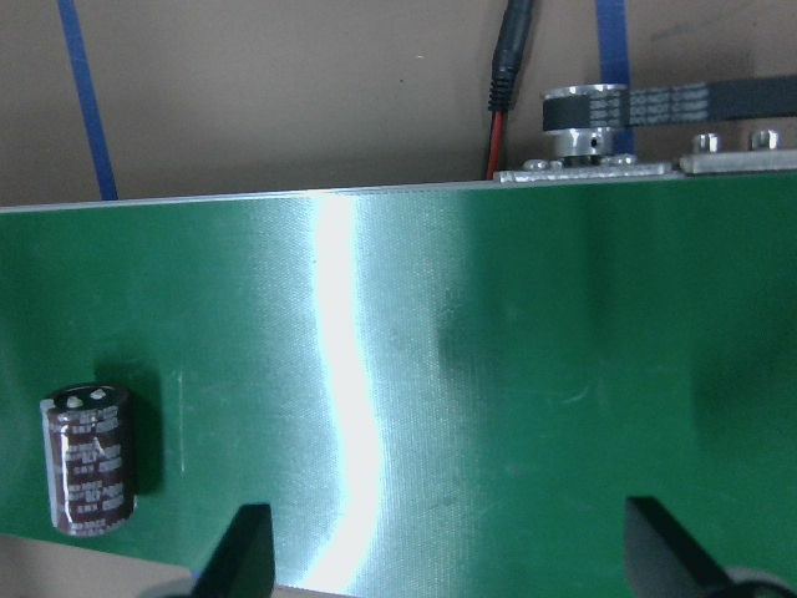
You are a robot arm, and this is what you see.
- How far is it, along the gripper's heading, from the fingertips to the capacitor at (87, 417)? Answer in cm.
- 5.4 centimeters.
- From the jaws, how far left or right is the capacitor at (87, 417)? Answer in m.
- Left by 0.128 meters.
